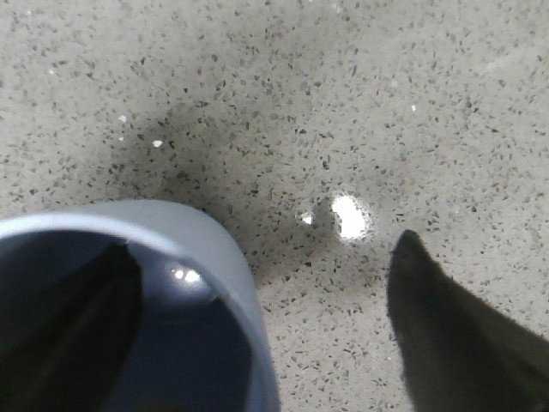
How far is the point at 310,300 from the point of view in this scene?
18.6cm

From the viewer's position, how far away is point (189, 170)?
0.18m

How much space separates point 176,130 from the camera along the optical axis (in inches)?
7.15

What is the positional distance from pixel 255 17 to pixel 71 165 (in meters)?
0.10

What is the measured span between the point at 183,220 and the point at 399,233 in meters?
0.10

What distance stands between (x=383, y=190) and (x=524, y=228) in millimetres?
65

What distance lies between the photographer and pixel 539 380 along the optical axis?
6.3 centimetres

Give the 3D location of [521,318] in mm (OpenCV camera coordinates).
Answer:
(110, 59, 189)

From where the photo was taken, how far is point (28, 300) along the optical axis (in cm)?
7.6

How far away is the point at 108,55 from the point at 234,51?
0.05 metres

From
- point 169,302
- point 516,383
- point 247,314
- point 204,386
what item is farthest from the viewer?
point 169,302

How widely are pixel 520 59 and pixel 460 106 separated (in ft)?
0.11

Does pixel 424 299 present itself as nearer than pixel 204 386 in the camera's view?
Yes

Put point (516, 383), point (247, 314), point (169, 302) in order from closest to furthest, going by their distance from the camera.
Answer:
point (516, 383)
point (247, 314)
point (169, 302)

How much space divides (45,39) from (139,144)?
59 mm

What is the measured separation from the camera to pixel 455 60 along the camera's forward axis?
18.4cm

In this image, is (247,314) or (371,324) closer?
(247,314)

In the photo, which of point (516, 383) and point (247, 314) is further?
point (247, 314)

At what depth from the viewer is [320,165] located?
0.18 metres

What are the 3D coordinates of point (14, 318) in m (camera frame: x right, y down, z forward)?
(-0.044, 0.022, 0.071)

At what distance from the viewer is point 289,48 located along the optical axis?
0.18 metres

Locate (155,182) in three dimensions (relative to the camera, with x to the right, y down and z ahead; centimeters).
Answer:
(-5.2, -0.2, 18.2)

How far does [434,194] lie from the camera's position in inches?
7.32
